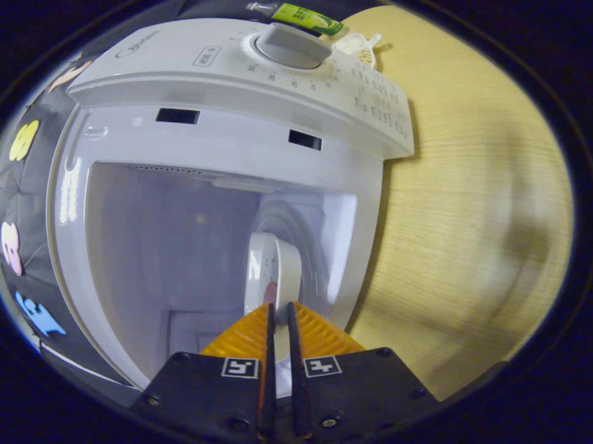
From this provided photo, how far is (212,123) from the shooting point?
0.310 feet

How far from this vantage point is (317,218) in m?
0.188

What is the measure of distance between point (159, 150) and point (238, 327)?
0.121 meters

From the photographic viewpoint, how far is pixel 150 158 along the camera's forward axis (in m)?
0.081

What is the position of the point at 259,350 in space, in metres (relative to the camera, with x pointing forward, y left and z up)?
(0.072, 0.015, -0.067)

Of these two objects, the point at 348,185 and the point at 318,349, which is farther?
the point at 348,185

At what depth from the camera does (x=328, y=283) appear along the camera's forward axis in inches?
6.56

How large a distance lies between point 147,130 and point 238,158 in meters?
0.060

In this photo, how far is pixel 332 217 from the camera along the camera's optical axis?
0.170m

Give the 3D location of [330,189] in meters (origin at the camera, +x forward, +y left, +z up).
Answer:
(0.140, -0.025, 0.026)

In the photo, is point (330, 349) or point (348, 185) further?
point (348, 185)

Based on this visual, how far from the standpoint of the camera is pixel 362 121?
100 millimetres

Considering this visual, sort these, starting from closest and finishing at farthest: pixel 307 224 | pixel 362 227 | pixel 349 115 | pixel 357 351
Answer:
1. pixel 357 351
2. pixel 349 115
3. pixel 362 227
4. pixel 307 224

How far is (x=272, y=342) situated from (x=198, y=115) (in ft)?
0.480

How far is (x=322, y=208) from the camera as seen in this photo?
7.13 inches

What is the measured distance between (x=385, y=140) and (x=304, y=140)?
0.057m

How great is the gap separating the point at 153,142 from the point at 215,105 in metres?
0.043

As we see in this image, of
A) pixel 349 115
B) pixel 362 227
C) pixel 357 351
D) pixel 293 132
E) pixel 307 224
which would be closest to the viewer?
pixel 357 351

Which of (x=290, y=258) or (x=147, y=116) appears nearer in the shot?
(x=147, y=116)

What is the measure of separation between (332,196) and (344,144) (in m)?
0.052

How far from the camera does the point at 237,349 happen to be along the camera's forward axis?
0.071m

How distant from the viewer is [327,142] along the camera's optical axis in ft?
0.434

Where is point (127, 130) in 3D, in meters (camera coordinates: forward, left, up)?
(0.069, 0.094, 0.062)
